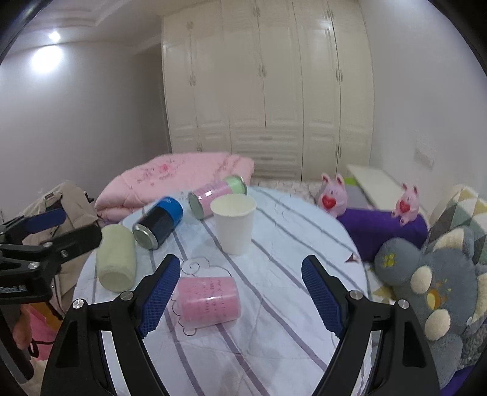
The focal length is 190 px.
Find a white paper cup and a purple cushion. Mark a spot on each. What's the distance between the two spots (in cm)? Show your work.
White paper cup: at (234, 210), depth ~ 29.4 cm
Purple cushion: at (371, 228), depth ~ 57.0 cm
Gap in the image plane ~ 49.8 cm
Depth gap = 57.0 - 29.4 = 27.6 cm
Total distance = sqrt(gap in the image plane**2 + depth gap**2) = sqrt(49.8**2 + 27.6**2) = 56.9 cm
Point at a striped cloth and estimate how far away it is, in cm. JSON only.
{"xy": [279, 348], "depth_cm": 16.7}
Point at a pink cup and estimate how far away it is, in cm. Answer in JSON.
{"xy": [207, 301], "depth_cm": 18.4}
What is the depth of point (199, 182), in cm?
109.5
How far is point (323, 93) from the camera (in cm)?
149.3
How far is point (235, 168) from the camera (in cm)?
141.2
